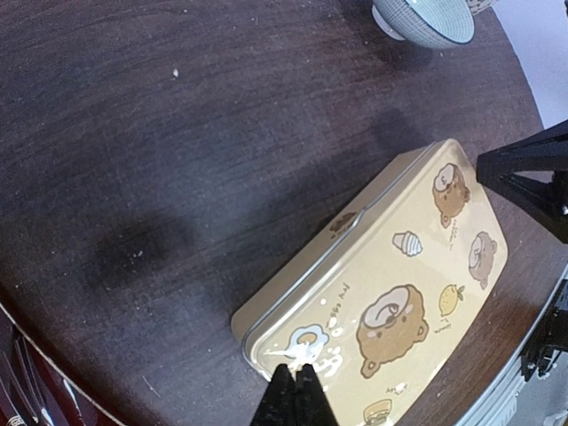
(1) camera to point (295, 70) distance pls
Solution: From where the picture was taken, point (295, 70) is about 19.4 centimeters away.
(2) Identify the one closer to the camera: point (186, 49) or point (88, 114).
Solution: Of point (186, 49) and point (88, 114), the camera is closer to point (88, 114).
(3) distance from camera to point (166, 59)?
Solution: Point (166, 59) has a depth from the camera of 16.1 centimeters.
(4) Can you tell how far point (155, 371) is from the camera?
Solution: The estimated depth of point (155, 371) from the camera is 15.3 centimeters.
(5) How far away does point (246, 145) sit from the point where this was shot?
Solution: In this image, the depth of point (246, 145) is roughly 18.0 centimeters.
